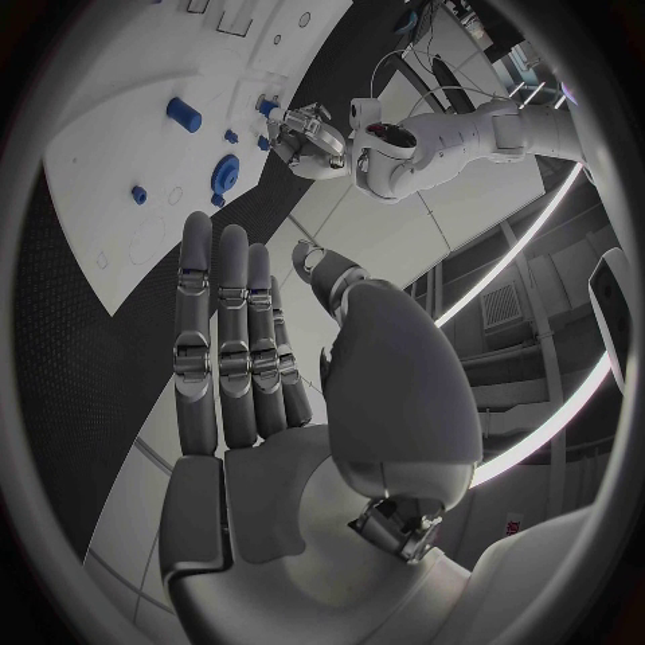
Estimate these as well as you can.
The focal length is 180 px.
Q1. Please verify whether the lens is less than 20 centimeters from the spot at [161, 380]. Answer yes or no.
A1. No

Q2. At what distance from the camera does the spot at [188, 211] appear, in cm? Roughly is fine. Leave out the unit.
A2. 23

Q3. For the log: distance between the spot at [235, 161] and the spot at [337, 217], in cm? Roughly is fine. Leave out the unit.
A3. 156

